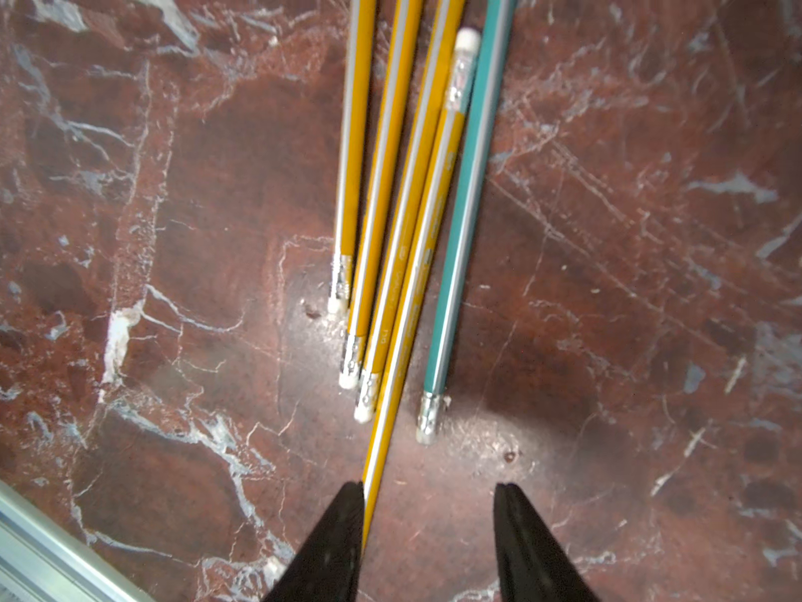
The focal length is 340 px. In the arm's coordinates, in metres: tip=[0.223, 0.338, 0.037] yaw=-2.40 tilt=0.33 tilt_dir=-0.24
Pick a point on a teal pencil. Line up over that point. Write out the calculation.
Teal pencil: at (460, 235)
Going straight down, the gripper lands at: (446, 433)
Offset right in the picture ≈ 0.005 m
Offset up in the picture ≈ 0.067 m
Picture right, in the arm's axes = (cos(yaw), sin(yaw)) = (cos(-2.40), sin(-2.40)) = (-0.737, -0.675)
Picture up, in the arm's axes = (-sin(yaw), cos(yaw)) = (0.675, -0.737)
Move = offset right * picture right + offset up * picture up = 0.005 * (-0.737, -0.675) + 0.067 * (0.675, -0.737) = (0.042, -0.053) m
Goal = tip + move = (0.223, 0.338) + (0.042, -0.053) = (0.265, 0.285) m
Distance to move = sqrt(0.042^2 + (-0.053)^2) = 0.068 m
Already lined up (within 0.02 m)? 0.068 >= 0.02, so no
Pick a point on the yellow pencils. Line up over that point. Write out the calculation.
Yellow pencils: at (382, 205)
Going straight down, the gripper lands at: (446, 433)
Offset right in the picture ≈ -0.021 m
Offset up in the picture ≈ 0.076 m
Picture right, in the arm's axes = (cos(yaw), sin(yaw)) = (cos(-2.40), sin(-2.40)) = (-0.737, -0.675)
Picture up, in the arm's axes = (-sin(yaw), cos(yaw)) = (0.675, -0.737)
Move = offset right * picture right + offset up * picture up = -0.021 * (-0.737, -0.675) + 0.076 * (0.675, -0.737) = (0.067, -0.042) m
Goal = tip + move = (0.223, 0.338) + (0.067, -0.042) = (0.290, 0.296) m
Distance to move = sqrt(0.067^2 + (-0.042)^2) = 0.079 m
Already lined up (within 0.02 m)? 0.079 >= 0.02, so no
